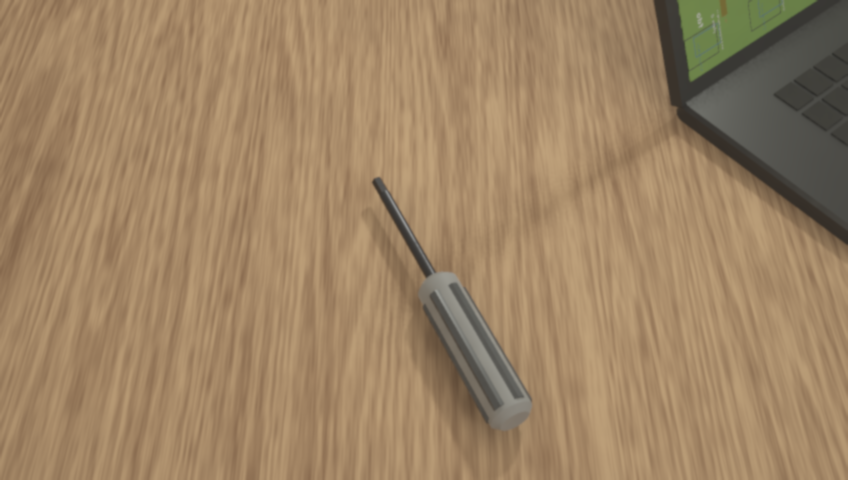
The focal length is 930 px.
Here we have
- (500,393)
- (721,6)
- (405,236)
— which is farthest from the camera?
(721,6)

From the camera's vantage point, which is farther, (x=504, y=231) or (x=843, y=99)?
(x=843, y=99)

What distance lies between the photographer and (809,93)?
1.705 feet

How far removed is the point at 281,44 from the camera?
21.05 inches

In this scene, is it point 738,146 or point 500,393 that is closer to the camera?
point 500,393

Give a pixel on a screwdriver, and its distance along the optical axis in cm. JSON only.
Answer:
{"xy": [465, 335], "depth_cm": 39.9}

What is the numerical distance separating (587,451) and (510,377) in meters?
0.046

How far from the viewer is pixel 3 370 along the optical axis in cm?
39.7

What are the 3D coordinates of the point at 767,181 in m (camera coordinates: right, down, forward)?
(0.180, -0.031, 0.487)

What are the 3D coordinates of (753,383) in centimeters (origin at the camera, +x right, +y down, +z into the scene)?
(14.8, 6.4, 41.7)

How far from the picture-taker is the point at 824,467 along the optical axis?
0.394m

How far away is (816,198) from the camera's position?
471mm

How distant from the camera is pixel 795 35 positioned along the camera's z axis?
0.550 m

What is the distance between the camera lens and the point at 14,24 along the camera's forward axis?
0.531 m

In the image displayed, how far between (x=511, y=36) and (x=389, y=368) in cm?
23.8

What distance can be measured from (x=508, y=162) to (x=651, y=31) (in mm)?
147

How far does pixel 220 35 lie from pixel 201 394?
23.3 centimetres

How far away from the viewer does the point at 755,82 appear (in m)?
0.522
